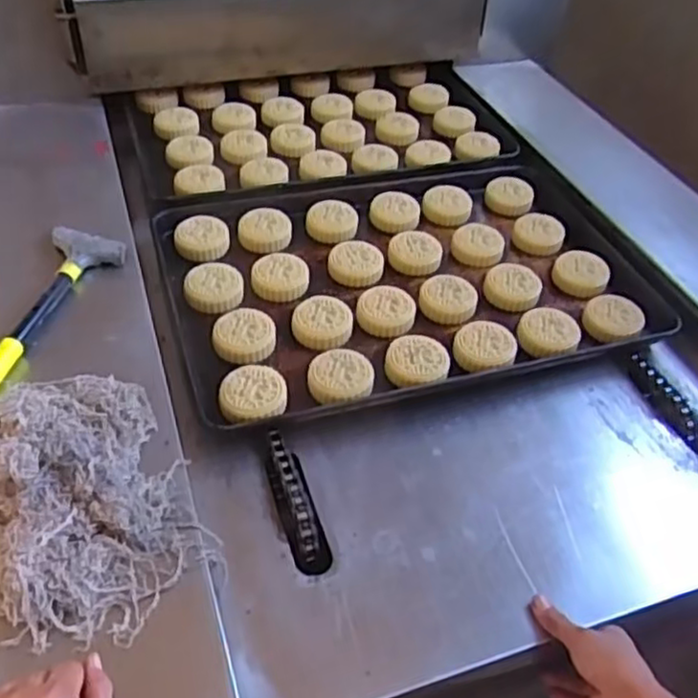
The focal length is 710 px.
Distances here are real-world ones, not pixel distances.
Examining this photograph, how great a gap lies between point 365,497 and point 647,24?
4.996 ft

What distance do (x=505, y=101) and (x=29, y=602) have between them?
108.6 centimetres

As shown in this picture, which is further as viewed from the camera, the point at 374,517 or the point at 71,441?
the point at 374,517

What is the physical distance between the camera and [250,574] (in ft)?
2.116

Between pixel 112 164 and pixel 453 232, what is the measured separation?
1.664 feet

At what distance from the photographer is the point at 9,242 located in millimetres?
863

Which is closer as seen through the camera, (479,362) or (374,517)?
(374,517)

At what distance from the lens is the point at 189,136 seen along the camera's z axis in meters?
1.096

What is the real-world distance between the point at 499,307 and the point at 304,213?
29.7cm

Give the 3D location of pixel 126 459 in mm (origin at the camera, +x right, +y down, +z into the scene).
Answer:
(-201, 100, 641)

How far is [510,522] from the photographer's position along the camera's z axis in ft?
2.304

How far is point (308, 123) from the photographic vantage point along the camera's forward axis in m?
1.176

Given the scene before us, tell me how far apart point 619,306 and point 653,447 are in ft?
0.588

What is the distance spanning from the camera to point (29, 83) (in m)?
1.104

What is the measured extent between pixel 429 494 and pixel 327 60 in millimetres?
830

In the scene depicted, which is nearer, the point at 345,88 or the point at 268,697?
the point at 268,697

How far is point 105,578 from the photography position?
568mm

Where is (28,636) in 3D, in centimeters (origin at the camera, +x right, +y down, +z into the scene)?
(-24.2, 21.7, 53.5)

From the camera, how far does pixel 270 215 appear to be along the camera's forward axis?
95.8 cm

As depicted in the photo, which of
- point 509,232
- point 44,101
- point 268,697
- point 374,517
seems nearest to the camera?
point 268,697

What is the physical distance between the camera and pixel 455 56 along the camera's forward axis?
1284mm

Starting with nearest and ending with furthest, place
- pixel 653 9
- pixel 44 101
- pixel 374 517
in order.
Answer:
pixel 374 517, pixel 44 101, pixel 653 9

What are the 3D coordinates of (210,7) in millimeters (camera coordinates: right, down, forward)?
(-216, -531, 1098)
